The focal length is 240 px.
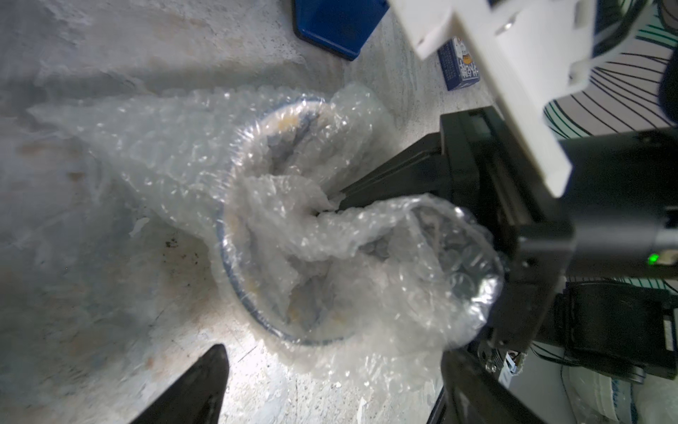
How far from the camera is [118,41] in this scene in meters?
0.13

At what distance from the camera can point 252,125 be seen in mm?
107

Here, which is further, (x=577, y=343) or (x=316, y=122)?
(x=577, y=343)

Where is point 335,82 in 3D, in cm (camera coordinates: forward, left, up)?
(21.1, 0.0, 11.0)

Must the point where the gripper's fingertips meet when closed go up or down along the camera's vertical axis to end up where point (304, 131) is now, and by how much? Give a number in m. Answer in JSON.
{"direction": "up", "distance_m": 0.092}

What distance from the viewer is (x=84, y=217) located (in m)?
0.12

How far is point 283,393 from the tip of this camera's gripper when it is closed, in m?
0.10

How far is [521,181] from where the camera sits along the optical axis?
8.4 cm

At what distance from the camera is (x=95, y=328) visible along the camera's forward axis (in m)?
0.11

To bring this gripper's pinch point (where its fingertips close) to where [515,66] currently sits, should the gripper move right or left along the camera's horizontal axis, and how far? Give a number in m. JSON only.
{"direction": "right", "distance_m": 0.054}

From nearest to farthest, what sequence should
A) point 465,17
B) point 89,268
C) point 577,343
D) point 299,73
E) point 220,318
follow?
point 465,17, point 89,268, point 220,318, point 299,73, point 577,343

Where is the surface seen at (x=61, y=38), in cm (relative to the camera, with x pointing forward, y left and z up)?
(11.6, 13.4, 8.1)

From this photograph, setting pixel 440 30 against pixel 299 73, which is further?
pixel 299 73

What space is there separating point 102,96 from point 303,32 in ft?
0.45

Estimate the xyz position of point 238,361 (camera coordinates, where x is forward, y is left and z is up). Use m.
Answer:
(0.149, 0.061, -0.087)

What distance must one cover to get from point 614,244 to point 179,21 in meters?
0.24

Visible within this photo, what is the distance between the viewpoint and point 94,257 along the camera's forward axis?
11.5 centimetres

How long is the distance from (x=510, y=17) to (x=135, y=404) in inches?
8.38

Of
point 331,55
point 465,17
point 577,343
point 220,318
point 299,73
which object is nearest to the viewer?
point 465,17

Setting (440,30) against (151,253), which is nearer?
(440,30)

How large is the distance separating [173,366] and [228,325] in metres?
0.03

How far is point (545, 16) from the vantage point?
6.6cm

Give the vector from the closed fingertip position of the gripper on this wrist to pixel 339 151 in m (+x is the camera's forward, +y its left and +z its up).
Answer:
(0.045, -0.002, 0.085)

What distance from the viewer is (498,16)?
0.06 m

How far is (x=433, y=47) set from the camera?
7.5cm

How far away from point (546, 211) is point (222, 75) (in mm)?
184

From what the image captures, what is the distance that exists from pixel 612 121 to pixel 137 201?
0.63 m
